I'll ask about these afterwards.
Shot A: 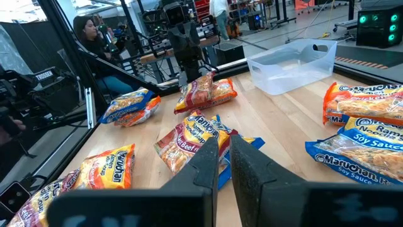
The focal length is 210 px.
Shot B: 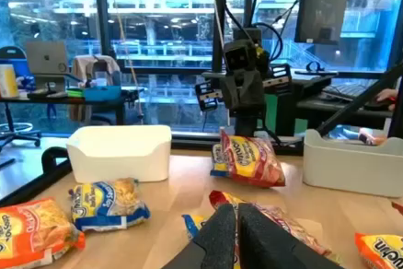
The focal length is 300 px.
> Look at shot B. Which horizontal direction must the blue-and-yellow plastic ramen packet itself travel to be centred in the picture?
right
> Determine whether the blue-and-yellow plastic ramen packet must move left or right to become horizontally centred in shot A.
left
